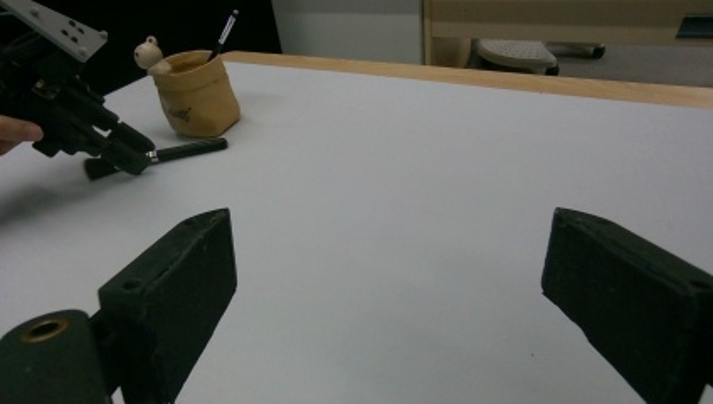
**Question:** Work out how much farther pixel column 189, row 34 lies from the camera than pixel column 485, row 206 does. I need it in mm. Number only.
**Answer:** 1013

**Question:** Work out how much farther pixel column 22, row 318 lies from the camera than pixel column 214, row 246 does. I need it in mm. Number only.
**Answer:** 167

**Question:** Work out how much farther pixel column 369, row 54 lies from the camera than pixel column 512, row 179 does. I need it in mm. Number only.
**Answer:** 1317

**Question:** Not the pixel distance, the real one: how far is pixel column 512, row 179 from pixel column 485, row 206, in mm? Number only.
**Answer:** 41

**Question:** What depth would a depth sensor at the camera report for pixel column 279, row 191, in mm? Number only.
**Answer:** 320

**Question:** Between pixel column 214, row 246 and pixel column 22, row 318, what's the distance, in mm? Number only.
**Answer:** 267

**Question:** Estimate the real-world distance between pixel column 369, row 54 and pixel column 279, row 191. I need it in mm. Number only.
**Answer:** 1444

